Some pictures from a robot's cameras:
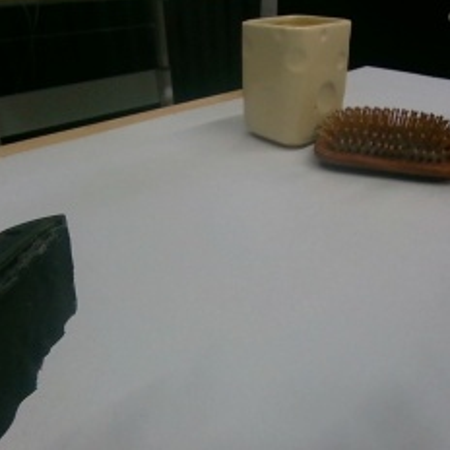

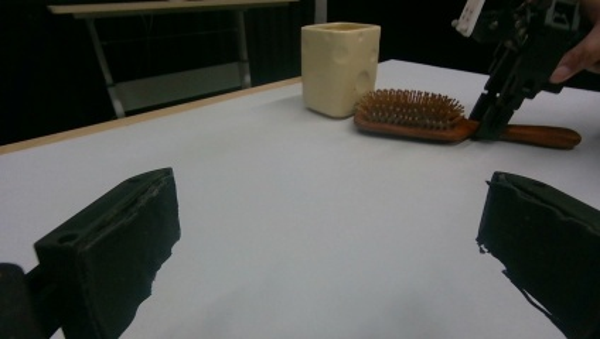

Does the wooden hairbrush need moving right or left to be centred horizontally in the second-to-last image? left
